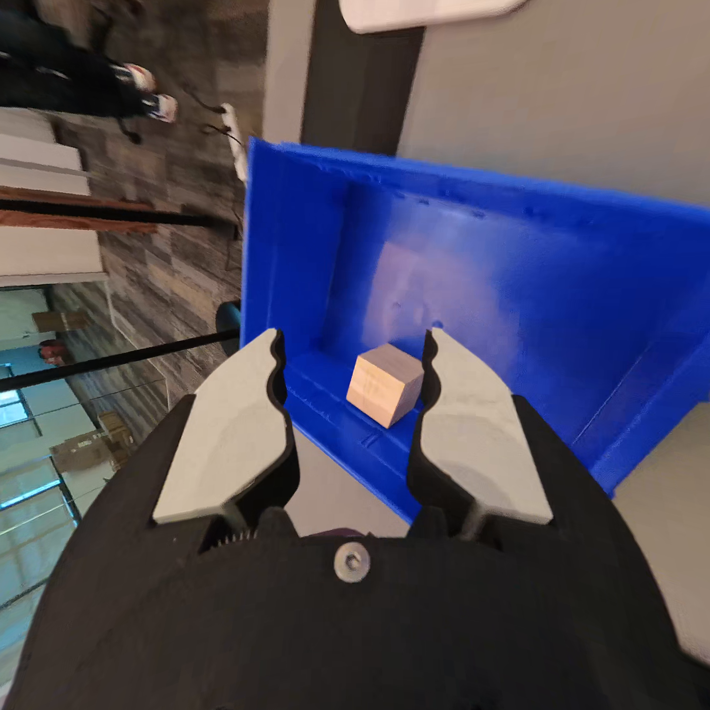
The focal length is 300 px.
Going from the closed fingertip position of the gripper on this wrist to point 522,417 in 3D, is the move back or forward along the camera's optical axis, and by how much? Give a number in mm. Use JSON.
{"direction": "back", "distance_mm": 61}

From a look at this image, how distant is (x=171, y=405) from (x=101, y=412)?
2.834 m

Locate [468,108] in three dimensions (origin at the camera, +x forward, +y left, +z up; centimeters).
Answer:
(21.3, -8.1, 17.6)

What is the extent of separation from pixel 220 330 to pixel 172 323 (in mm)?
935

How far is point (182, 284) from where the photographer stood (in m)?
2.135

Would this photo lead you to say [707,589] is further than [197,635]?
Yes

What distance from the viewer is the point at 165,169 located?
1.878m

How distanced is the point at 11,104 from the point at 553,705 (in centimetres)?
233.3

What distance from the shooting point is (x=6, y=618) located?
339.8cm

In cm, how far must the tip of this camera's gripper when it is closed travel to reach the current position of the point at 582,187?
10.3

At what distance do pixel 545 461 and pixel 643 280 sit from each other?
0.182 meters

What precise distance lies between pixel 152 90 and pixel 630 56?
2336 millimetres

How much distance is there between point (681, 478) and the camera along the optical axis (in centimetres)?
19.2

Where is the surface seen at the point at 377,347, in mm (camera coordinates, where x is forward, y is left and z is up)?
(313, -24, 8)

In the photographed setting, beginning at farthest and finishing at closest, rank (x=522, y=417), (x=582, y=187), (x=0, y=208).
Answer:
(x=0, y=208), (x=582, y=187), (x=522, y=417)

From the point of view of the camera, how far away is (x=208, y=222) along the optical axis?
1664 millimetres

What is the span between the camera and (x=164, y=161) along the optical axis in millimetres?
1865

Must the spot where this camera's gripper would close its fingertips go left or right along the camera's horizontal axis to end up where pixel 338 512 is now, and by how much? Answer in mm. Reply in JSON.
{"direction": "left", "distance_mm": 25}

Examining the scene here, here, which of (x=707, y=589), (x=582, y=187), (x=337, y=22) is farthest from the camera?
(x=337, y=22)

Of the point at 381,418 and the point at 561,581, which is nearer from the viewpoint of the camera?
the point at 561,581

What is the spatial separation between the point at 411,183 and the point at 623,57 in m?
0.127

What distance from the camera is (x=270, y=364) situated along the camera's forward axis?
0.331ft

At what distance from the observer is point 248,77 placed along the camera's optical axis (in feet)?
4.170

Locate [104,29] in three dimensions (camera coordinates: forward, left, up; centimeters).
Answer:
(162.9, 137.0, 178.1)

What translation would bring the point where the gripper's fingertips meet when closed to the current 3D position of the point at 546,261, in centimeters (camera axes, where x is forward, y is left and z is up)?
(6.2, -13.2, 5.4)

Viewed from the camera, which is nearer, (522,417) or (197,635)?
(197,635)

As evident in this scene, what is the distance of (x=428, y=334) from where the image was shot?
13.3 cm
